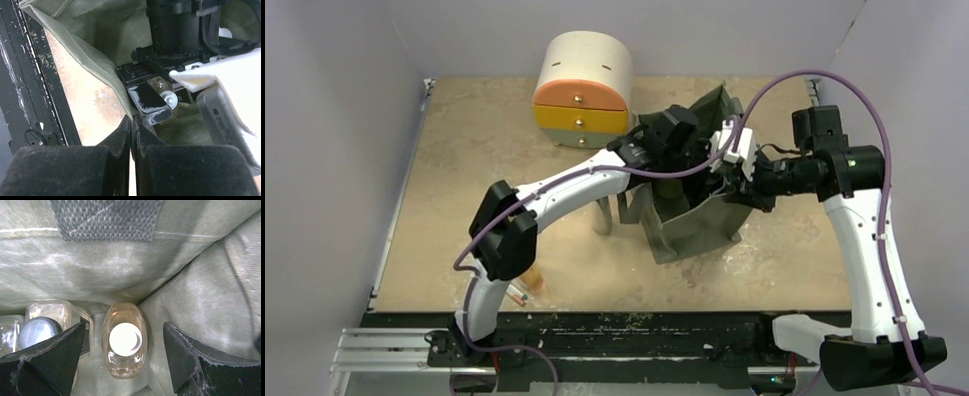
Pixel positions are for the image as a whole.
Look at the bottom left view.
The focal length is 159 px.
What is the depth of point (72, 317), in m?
0.18
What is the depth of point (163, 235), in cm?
8.3
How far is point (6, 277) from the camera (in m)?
0.12
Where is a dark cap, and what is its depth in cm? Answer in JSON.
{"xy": [45, 322], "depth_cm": 14.4}
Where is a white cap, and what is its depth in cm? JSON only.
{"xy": [124, 341], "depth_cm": 14.8}
